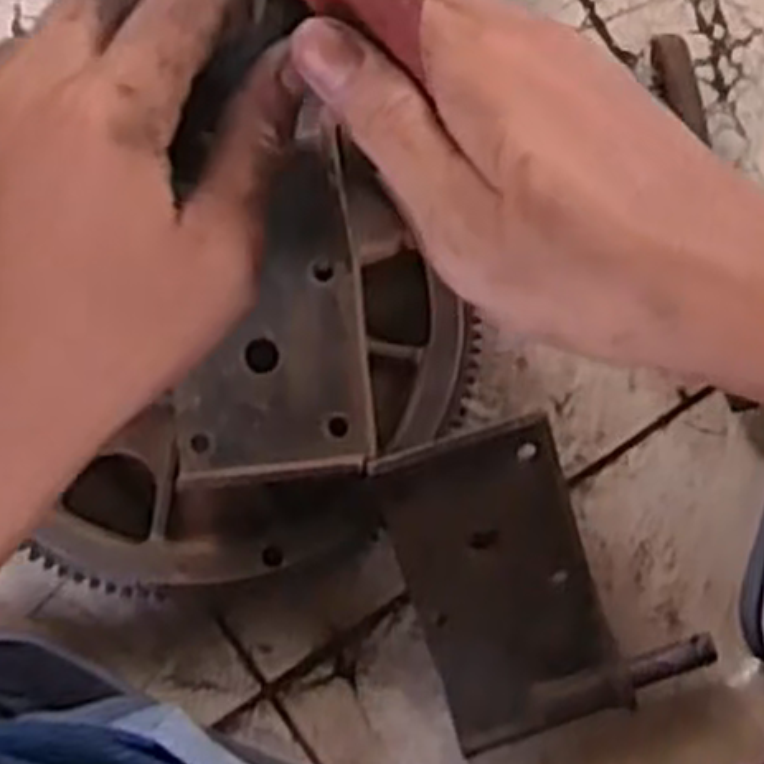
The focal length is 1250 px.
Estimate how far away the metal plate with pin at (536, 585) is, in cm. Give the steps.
Endpoints: (492, 425), (590, 716)
Actual span ≈ 18.2 cm
Span in the image = √((590 - 492)² + (716 - 425)²) = 307 px
Distance from the camera = focal length · actual span / span in the image = 1250 · 18.2 / 307 = 74.1 cm
